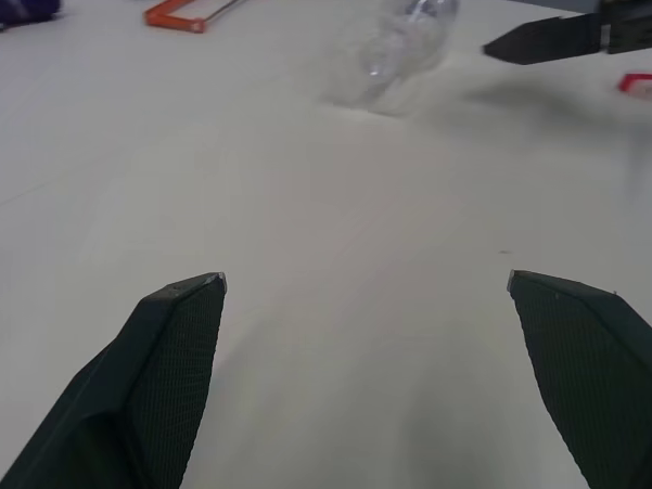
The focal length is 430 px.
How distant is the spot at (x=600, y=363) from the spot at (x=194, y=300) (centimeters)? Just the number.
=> 7
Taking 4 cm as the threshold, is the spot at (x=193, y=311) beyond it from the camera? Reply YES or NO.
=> YES
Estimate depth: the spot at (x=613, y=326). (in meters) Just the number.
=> 0.07
